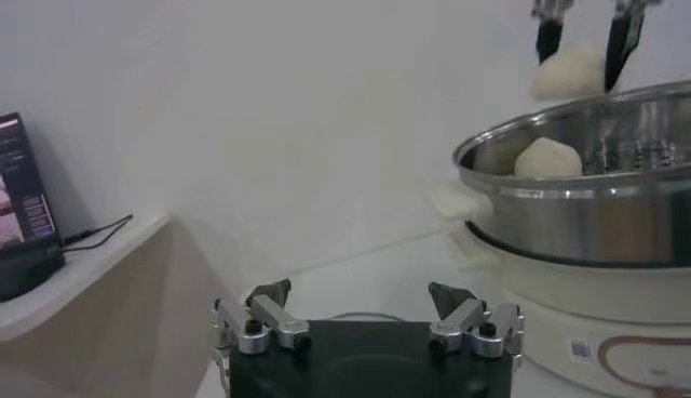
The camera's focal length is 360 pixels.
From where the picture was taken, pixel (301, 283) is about 69cm away.
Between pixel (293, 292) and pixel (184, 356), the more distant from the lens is pixel (184, 356).
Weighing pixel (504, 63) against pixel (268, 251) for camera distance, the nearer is pixel (504, 63).
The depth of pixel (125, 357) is 81cm.
